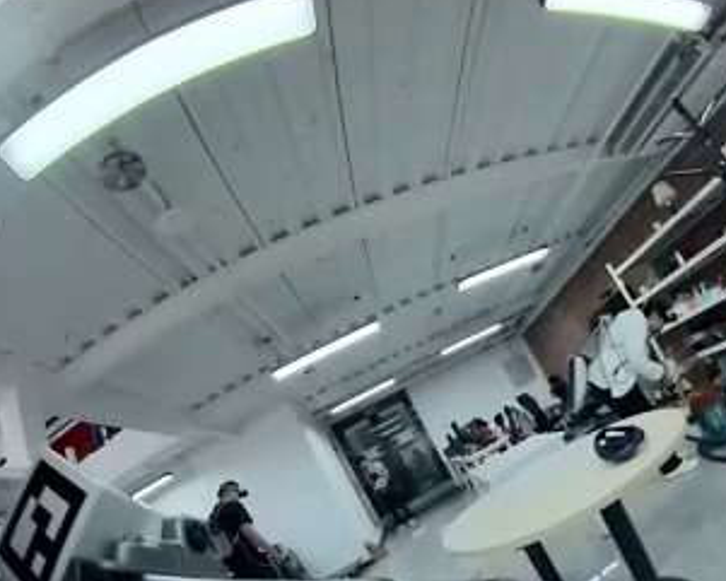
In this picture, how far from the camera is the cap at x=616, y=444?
0.84 m
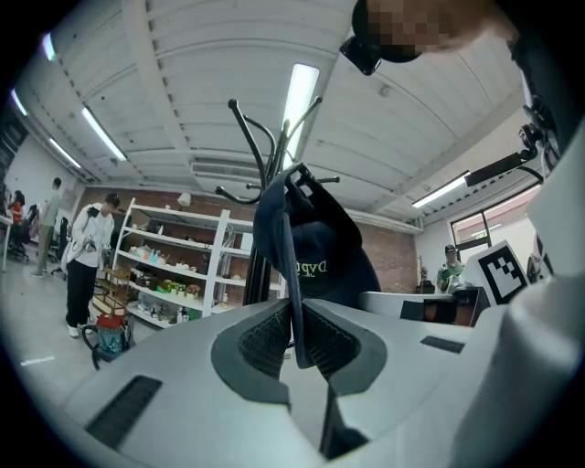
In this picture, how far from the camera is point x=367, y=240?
3.00 m
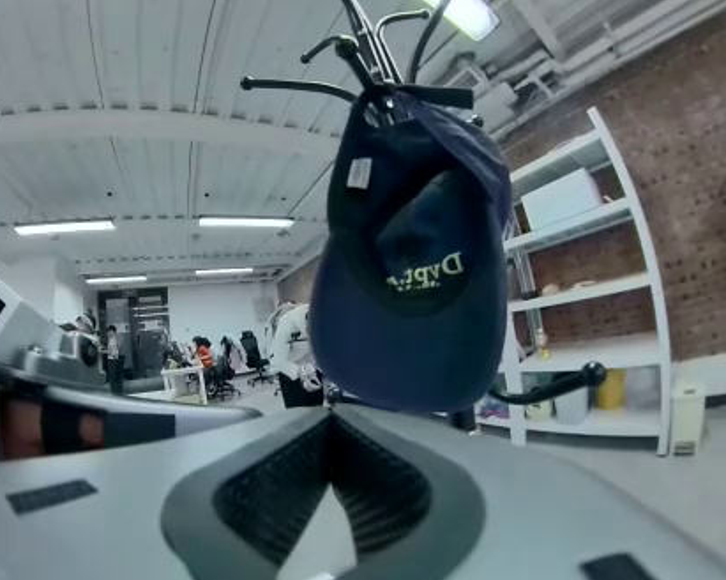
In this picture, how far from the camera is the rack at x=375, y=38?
0.31 m
